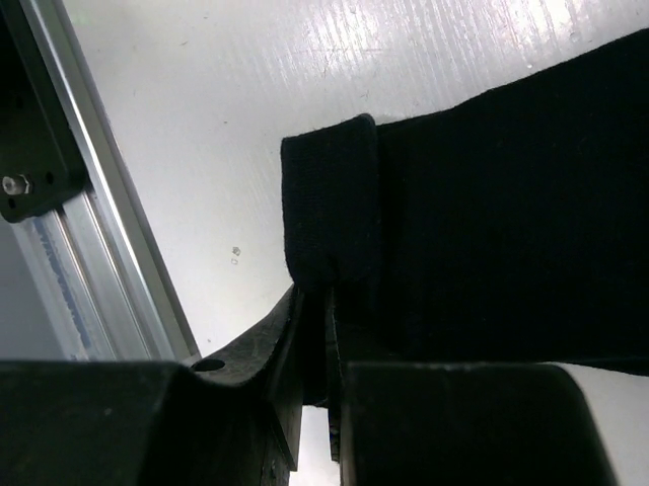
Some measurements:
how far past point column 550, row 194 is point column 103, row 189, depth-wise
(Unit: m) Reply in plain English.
Depth difference is 0.084 m.
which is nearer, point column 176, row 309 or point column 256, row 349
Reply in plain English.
Point column 256, row 349 is nearer the lens.
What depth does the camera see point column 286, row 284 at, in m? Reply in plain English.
Roughly 0.169 m from the viewpoint.
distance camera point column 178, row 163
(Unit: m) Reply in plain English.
I'd say 0.180 m.
